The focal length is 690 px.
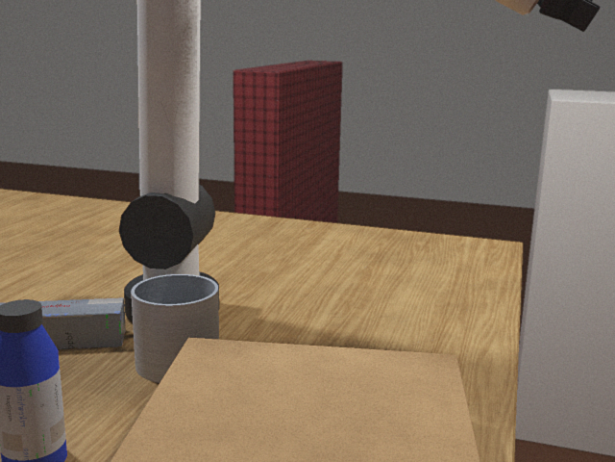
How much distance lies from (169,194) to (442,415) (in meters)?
0.38

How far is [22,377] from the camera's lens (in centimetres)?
48.4

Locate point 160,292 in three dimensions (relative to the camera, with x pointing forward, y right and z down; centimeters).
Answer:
(69.4, -14.7, 6.1)

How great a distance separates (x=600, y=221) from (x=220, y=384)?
1.59 metres

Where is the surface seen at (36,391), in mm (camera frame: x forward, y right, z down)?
(491, -192, 114)

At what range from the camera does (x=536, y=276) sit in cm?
194.5

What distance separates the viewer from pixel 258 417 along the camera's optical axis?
48.3 cm

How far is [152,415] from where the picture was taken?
1.582 ft

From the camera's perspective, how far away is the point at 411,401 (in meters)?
0.51

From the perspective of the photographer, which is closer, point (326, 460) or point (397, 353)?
point (326, 460)

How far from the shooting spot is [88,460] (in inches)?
20.77

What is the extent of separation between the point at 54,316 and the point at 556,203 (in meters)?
1.51

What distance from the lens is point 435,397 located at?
1.685 feet

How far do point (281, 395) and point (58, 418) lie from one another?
0.17 metres

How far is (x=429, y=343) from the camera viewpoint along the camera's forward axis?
0.74m

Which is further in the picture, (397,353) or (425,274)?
(425,274)

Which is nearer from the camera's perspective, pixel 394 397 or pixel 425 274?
pixel 394 397
